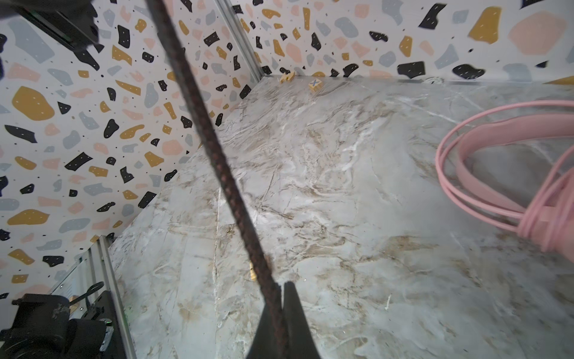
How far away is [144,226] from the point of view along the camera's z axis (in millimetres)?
543

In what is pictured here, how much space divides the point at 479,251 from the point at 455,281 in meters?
0.046

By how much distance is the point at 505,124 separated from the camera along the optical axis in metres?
0.263

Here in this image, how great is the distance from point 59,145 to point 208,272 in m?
0.487

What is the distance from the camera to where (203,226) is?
45.0 cm

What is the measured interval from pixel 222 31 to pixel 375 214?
0.707m

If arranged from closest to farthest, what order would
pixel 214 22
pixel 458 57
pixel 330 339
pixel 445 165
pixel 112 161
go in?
pixel 330 339
pixel 445 165
pixel 458 57
pixel 112 161
pixel 214 22

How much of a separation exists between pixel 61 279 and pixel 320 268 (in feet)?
2.398

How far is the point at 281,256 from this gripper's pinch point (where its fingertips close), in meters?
0.253

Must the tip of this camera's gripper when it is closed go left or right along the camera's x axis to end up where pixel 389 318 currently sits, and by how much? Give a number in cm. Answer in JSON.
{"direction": "right", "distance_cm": 12.9}

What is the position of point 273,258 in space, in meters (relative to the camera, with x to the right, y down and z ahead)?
(-0.014, 0.127, 0.341)

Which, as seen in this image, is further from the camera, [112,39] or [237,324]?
[112,39]

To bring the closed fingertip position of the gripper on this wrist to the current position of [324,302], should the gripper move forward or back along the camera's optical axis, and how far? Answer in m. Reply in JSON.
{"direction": "forward", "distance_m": 0.182}

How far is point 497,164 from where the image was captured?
0.284 metres

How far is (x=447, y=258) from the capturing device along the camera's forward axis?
0.249 meters

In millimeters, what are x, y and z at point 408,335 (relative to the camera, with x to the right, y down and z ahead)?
(142, 165, 226)

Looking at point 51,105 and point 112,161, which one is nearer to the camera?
point 51,105

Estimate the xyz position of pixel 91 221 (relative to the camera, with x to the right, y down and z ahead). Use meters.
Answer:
(-0.547, 0.118, 0.576)

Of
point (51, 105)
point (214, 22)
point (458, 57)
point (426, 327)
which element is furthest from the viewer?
point (214, 22)

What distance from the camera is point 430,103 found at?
0.385m

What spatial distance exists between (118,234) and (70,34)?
2.089ft

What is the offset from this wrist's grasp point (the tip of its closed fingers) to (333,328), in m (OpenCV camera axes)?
(0.066, 0.129, 0.161)

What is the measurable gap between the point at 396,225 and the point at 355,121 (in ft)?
0.755

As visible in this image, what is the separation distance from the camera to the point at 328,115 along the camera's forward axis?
1.589 ft

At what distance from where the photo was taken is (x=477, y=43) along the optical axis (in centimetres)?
35.6

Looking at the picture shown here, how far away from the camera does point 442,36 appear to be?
1.249ft

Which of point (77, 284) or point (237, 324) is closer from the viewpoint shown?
point (237, 324)
